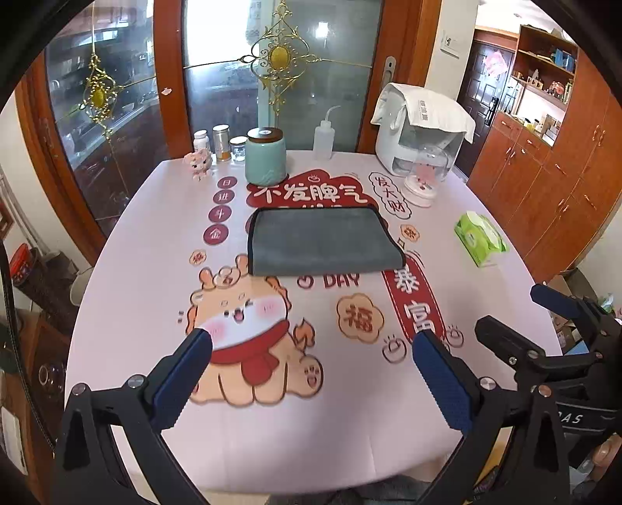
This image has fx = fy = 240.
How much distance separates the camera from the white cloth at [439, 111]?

51 cm or so.

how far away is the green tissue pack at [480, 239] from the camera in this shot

About 47 cm from the camera.

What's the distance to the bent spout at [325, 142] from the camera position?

The depth is 67 cm.

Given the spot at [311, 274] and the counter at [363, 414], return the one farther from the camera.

Probably the spot at [311, 274].

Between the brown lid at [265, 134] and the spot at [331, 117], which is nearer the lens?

Should be the brown lid at [265, 134].

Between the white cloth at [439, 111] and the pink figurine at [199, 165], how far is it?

About 70 cm.

